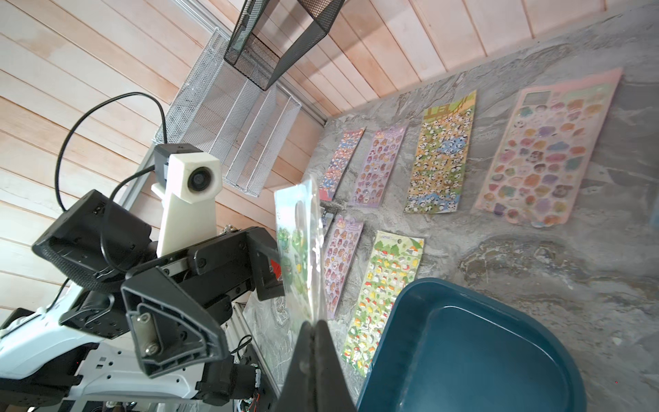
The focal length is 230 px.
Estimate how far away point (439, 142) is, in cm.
43.8
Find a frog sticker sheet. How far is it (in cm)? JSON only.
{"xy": [539, 166], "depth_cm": 29.7}
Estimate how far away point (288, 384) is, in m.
0.063
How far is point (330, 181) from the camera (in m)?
0.692
